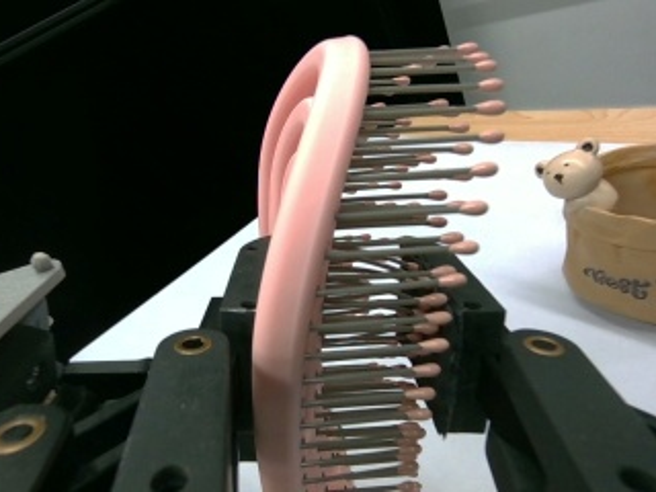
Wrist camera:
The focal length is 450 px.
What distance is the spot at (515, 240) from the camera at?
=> I'd estimate 35.6 cm.
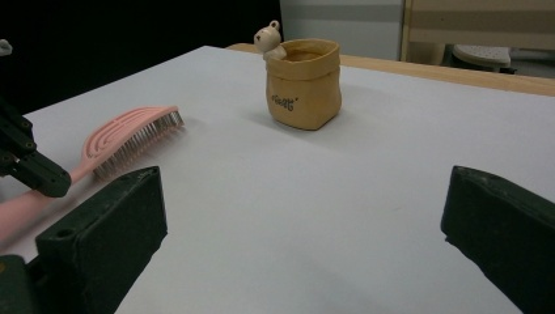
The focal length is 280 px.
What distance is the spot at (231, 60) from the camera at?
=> I'd estimate 56.3 cm.
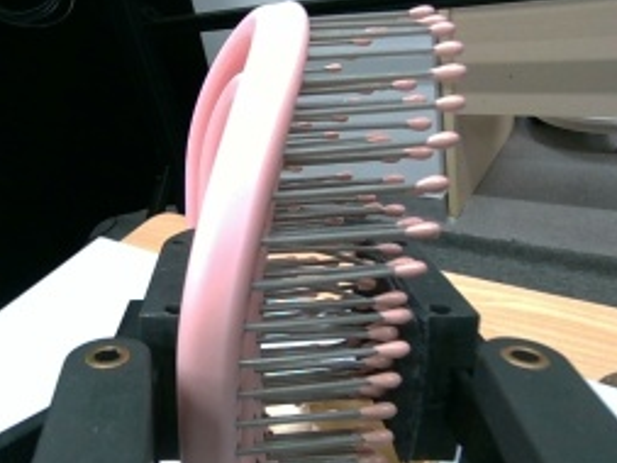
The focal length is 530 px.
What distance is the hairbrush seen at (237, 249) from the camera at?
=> I'd estimate 7.0 cm.
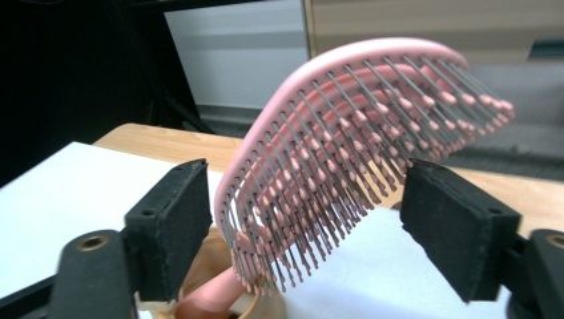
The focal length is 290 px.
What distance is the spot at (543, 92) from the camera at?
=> I'd estimate 138.0 cm.
